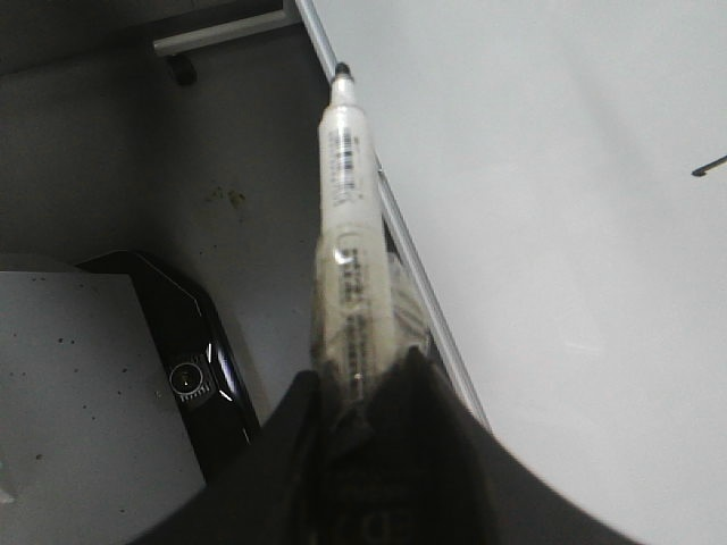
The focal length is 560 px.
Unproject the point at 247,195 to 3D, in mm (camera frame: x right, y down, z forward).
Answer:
(-234, -132, 1162)

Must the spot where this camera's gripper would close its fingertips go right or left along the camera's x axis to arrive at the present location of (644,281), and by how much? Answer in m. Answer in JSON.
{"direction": "right", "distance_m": 0.157}

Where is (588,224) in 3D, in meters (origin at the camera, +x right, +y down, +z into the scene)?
(0.137, -0.021, 0.336)

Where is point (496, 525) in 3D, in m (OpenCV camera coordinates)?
(0.015, 0.029, 0.062)

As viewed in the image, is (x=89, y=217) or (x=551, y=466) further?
(x=89, y=217)

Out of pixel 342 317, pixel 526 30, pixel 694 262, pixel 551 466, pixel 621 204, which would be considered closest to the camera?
pixel 342 317

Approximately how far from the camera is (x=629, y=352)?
328 millimetres

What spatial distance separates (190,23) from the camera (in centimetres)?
117.5

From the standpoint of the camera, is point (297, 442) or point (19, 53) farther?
point (19, 53)

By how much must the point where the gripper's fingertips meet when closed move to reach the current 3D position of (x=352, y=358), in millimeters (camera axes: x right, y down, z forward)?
(-4, -12, -4)

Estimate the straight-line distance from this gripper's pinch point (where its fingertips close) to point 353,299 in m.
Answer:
0.024

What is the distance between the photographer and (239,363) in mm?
1076

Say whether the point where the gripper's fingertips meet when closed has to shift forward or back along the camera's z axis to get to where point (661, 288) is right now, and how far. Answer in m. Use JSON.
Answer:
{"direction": "forward", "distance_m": 0.195}

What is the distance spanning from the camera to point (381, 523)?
9.0 cm

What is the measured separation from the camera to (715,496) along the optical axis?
30.4cm

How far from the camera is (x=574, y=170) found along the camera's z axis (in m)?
0.337

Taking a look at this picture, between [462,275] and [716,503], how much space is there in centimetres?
19.8

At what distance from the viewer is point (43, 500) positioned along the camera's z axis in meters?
0.519

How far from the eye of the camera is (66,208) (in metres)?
1.095

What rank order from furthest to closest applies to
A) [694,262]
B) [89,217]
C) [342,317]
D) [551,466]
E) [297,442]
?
[89,217] > [551,466] > [694,262] > [342,317] > [297,442]

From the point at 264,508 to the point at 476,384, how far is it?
0.366m

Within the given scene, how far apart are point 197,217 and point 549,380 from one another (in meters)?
0.909

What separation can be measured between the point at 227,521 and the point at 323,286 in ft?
0.213

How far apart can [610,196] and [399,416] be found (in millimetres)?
277

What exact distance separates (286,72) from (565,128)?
38.90 inches

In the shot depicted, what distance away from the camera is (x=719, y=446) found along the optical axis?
11.79 inches

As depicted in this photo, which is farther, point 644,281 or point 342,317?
point 644,281
